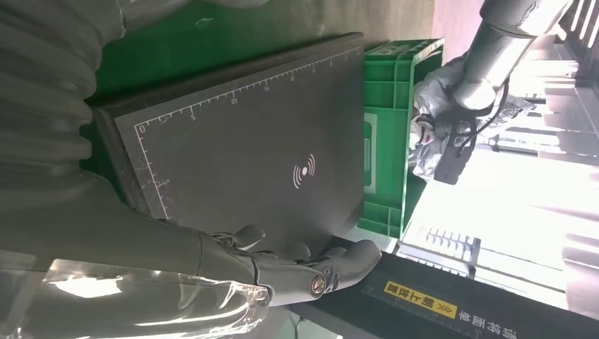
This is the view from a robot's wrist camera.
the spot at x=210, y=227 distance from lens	29.0 cm
